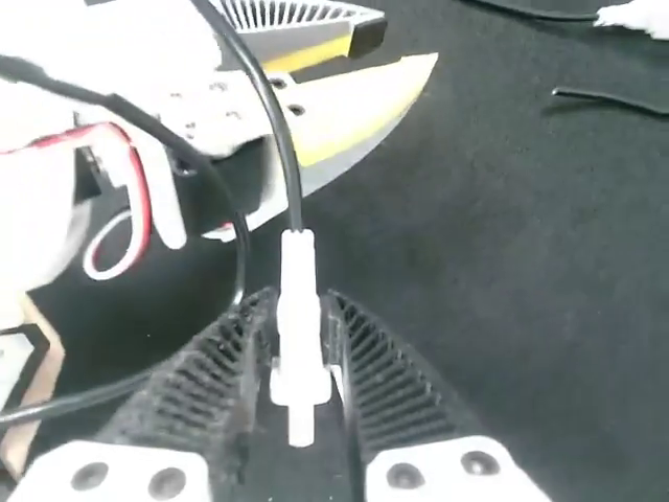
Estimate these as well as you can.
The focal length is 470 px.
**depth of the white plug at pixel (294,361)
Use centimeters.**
Depth: 12.0 cm.

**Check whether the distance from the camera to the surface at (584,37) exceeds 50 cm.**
no

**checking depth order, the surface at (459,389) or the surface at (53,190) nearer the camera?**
The surface at (53,190).

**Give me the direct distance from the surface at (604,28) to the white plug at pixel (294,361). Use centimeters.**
Close to 27.6 cm.

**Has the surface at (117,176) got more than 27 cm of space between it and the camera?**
no

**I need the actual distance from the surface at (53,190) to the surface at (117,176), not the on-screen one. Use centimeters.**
It comes to 1.4 cm.

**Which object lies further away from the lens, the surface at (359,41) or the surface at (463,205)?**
That's the surface at (463,205).

